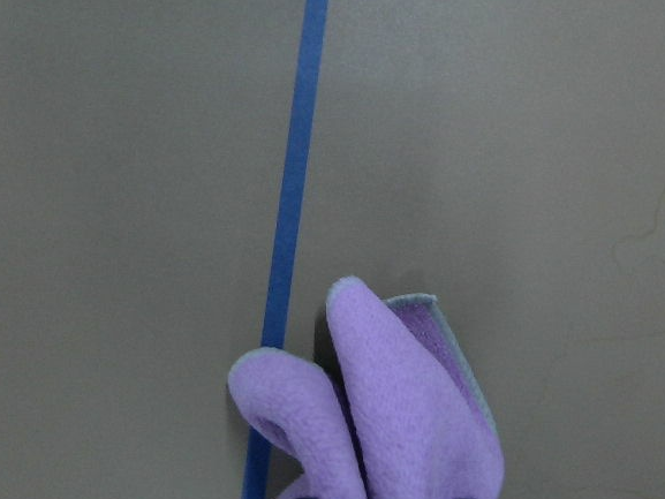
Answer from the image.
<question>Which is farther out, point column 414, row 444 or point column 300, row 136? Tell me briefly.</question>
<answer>Point column 300, row 136 is further away.</answer>
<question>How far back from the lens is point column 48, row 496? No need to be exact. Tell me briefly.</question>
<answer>Its depth is about 23 cm.</answer>
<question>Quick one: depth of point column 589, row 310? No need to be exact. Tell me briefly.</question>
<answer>25 cm, roughly.</answer>
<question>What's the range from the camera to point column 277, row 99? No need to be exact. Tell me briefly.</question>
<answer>Maybe 24 cm.</answer>
